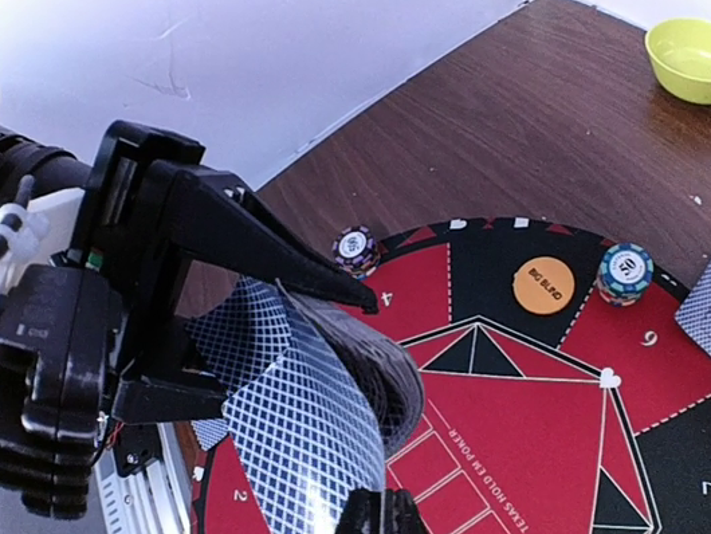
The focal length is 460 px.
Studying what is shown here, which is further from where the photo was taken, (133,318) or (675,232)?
(675,232)

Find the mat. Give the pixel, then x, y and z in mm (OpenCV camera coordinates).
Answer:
(529, 415), at (123, 106, 296)

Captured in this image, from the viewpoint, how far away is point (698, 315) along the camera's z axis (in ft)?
0.863

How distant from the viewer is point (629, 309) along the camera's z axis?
0.297 m

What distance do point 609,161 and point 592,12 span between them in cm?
26.3

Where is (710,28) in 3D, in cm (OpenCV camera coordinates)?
(36.6, -24.8, 32.6)

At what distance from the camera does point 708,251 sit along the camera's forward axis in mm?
287

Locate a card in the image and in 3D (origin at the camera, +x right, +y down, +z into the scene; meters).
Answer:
[314,467], at (-0.011, 0.054, 0.115)

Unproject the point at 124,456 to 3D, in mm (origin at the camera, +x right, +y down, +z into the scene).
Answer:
(-255, 207, 427)

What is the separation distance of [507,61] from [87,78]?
493mm

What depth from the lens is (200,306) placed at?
19.59 inches

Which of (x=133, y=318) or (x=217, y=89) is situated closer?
(x=133, y=318)

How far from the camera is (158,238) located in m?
0.127

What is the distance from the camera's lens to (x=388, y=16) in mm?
536

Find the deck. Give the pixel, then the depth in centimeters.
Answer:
(378,377), 12.4 centimeters

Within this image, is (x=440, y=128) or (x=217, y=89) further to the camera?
(x=217, y=89)

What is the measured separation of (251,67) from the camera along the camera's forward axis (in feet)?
1.689

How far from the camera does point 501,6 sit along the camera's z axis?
1.902 feet

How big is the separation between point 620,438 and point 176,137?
0.311 metres
